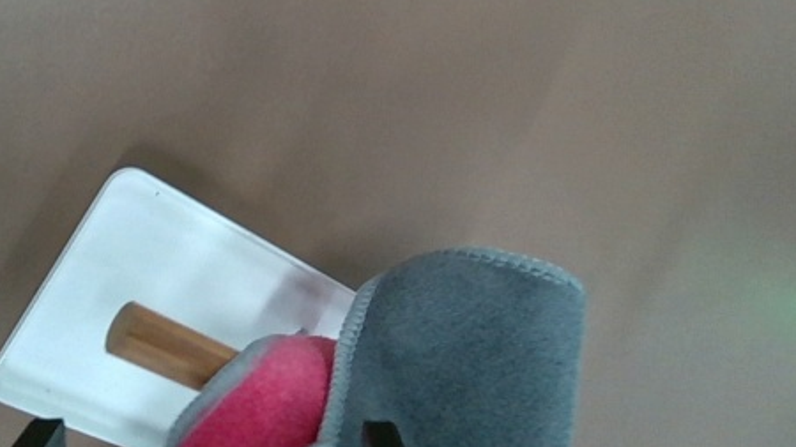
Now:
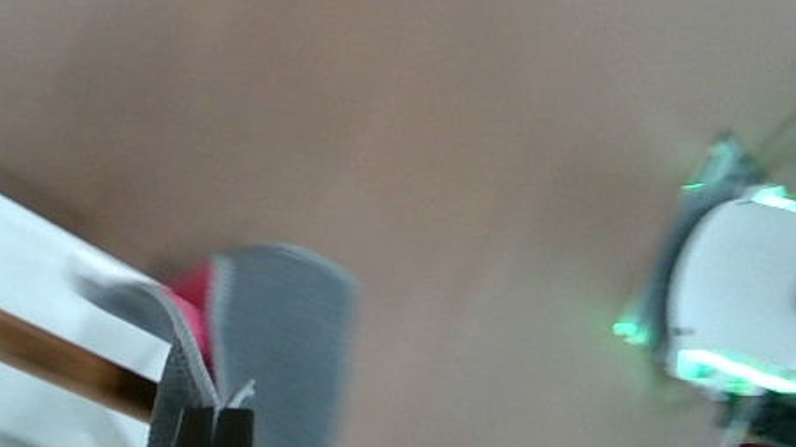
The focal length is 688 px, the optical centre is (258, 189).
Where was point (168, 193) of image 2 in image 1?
[339, 174]
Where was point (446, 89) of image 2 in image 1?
[651, 46]
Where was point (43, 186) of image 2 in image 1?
[207, 169]
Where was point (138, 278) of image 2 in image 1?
[307, 268]
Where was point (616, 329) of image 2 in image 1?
out of view
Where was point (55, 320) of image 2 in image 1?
[220, 314]
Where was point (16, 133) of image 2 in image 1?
[179, 112]
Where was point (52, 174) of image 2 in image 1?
[216, 156]
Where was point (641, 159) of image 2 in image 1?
out of view
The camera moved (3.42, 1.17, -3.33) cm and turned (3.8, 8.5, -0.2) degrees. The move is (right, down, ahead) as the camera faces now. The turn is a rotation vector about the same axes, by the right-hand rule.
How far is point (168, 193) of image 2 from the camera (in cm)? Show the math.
In image 1: (339, 174)
Lens distortion: small
Without the rotation = (339, 174) rotated by (-3.8, -8.5, 0.2) degrees = (237, 220)
Parallax in x = 237 - 168 = 69 px
Pixels from centre = 237 - 258 = -21 px
Depth = (focal length × move right - pixels from centre × move ahead) / parallax = (688 × 3.42 - (-21) × (-3.33)) / 69 = (2352.96 - 69.93) / 69 = 2283.03 / 69 = 33.1 cm
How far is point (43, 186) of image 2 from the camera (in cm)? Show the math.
In image 1: (207, 169)
Lens distortion: small
Without the rotation = (207, 169) rotated by (-3.8, -8.5, 0.2) degrees = (102, 214)
Parallax in x = 102 - 43 = 59 px
Pixels from centre = 102 - 258 = -156 px
Depth = (focal length × move right - pixels from centre × move ahead) / parallax = (688 × 3.42 - (-156) × (-3.33)) / 59 = (2352.96 - 519.48) / 59 = 1833.48 / 59 = 31.1 cm
